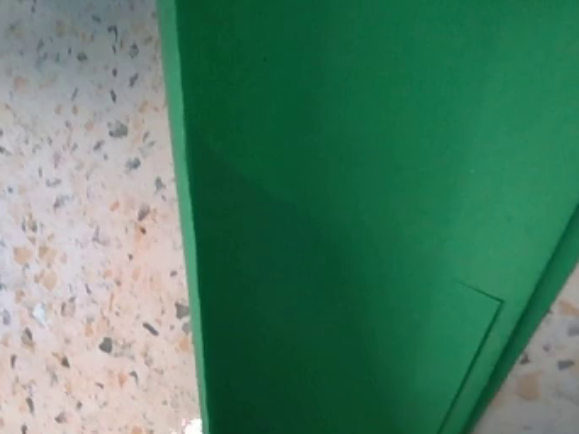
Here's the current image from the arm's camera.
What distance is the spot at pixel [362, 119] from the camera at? 3.5in
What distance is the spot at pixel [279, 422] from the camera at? 3.5in
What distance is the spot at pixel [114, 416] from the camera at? 4.3in
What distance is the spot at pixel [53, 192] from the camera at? 5.1in
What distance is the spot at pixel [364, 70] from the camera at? 3.5in
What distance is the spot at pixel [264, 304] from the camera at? 3.6in
